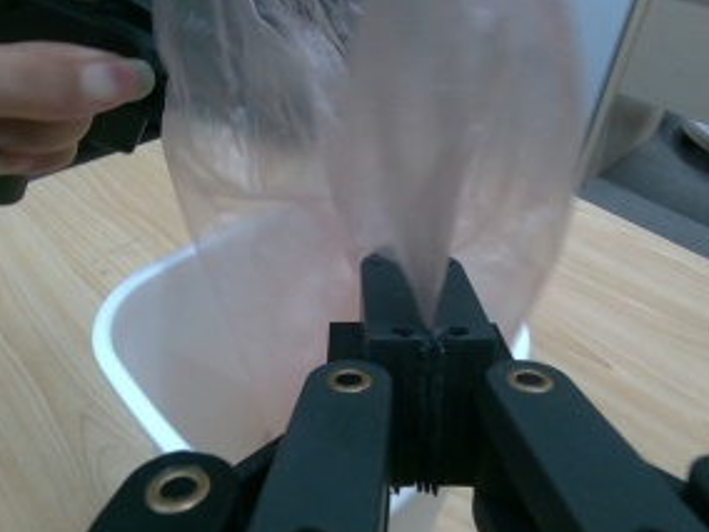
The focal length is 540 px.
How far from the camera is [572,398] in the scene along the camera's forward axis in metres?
0.07

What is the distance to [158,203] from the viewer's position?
0.50 meters

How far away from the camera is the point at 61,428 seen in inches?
12.77

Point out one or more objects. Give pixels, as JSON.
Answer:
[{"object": "bag", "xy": [380, 118]}]

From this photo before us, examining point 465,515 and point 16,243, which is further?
point 16,243

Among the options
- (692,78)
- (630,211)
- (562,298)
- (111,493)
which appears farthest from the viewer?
(630,211)

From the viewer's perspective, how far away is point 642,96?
148.3 centimetres

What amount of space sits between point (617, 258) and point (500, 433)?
470 mm

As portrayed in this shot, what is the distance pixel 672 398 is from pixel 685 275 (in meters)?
0.15

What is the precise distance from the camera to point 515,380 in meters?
0.07

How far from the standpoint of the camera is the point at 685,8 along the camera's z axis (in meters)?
1.31

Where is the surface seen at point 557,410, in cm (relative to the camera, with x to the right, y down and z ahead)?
(2.4, 1.7, 6.4)

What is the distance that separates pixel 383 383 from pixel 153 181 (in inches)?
19.92

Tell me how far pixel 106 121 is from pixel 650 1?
156.3cm

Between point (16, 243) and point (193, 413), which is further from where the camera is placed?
point (16, 243)

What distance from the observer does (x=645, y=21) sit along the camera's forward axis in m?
1.38

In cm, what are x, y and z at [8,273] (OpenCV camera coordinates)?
(-26.9, 0.6, 42.1)

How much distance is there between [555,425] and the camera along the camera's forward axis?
0.202 ft
